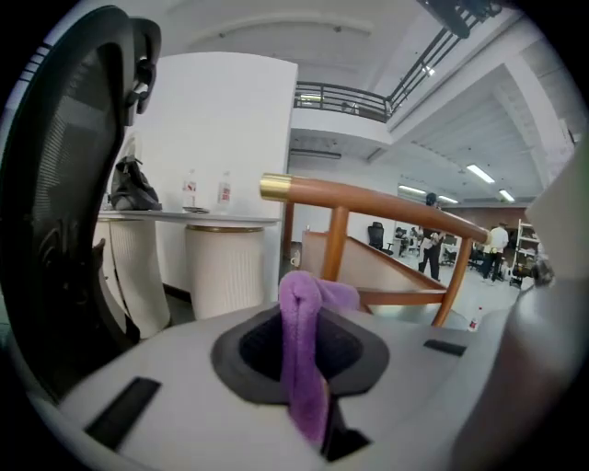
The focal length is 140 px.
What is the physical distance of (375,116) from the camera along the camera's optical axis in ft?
6.711

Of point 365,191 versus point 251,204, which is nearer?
point 365,191

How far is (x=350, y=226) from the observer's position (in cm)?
346.2

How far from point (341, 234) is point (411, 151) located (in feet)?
11.111

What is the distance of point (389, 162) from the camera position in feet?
10.084

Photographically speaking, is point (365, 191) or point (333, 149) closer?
point (365, 191)

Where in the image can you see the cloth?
[306, 350]

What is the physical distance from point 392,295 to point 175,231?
1.202m

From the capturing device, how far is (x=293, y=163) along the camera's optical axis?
3.355 metres

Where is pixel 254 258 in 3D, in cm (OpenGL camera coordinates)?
(-12.7, -6.6, -41.5)

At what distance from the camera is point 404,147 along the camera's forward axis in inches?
78.07

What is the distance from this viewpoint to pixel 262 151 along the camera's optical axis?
2.497 ft

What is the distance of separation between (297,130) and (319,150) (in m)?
1.241

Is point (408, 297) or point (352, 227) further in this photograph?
point (352, 227)

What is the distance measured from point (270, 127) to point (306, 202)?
2.994ft

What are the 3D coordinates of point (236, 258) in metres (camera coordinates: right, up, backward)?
(-0.165, -0.062, -0.365)

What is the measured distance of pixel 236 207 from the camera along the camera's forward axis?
803 mm

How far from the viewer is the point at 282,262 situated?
215.8cm

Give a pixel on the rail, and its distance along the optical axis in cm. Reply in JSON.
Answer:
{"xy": [368, 199], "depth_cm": 12.6}
